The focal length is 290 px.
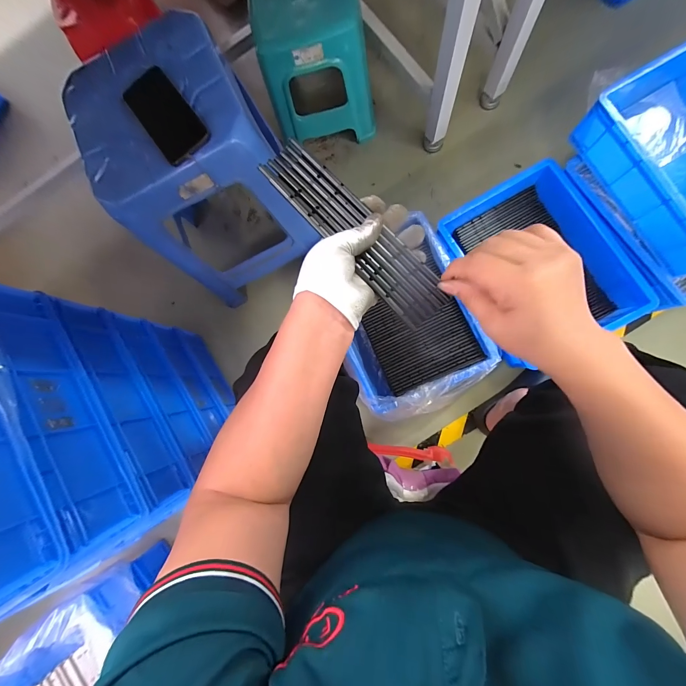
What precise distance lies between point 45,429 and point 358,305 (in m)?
0.426

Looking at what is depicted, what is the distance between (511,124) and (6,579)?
1.231 m

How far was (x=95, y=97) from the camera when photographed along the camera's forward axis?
1.496 ft

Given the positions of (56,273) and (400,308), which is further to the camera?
(56,273)

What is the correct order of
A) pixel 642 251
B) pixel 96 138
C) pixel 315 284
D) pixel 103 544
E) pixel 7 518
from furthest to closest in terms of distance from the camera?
pixel 642 251 > pixel 96 138 > pixel 103 544 > pixel 7 518 > pixel 315 284

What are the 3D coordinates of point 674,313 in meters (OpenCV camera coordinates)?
(0.887, -0.080, 0.784)

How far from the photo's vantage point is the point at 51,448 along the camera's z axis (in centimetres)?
36.3

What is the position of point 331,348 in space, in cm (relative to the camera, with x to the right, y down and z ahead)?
(-1.1, 0.5, 26.9)

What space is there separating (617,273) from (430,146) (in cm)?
57.6

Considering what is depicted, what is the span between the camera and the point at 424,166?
2.793ft

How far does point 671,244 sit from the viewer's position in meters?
0.585

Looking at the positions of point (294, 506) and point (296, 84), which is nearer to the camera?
point (294, 506)

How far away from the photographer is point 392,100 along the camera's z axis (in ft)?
3.092

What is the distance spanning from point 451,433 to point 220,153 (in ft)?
2.518

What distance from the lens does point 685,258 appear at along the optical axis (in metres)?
0.580

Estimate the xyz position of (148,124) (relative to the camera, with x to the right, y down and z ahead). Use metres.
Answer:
(-0.293, -0.329, 0.440)

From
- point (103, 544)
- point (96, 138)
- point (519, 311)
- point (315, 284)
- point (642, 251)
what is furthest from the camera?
point (642, 251)

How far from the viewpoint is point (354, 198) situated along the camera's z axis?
0.972 ft

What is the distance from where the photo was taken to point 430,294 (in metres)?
0.305

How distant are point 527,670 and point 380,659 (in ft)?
0.258

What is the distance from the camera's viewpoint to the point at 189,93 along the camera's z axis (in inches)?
17.33

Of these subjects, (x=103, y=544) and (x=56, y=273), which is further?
(x=56, y=273)

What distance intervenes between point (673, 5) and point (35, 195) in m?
1.913
